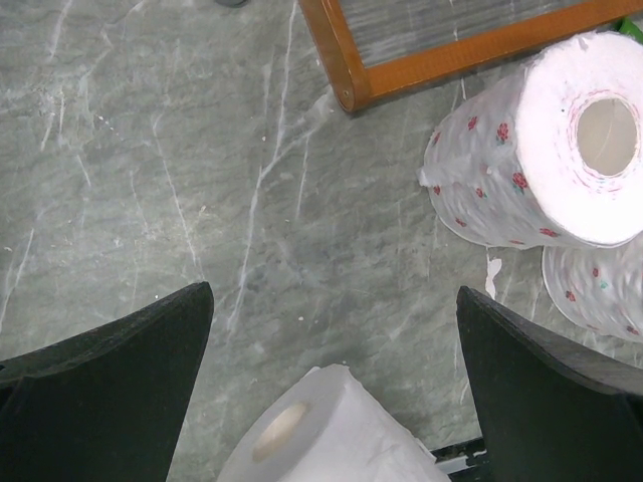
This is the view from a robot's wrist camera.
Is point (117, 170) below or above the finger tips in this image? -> Above
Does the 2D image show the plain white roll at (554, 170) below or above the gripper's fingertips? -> Above
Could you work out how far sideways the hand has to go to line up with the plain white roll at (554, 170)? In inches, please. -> 4.2 inches right
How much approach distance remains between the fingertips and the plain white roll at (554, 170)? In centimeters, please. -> About 8.6 centimeters
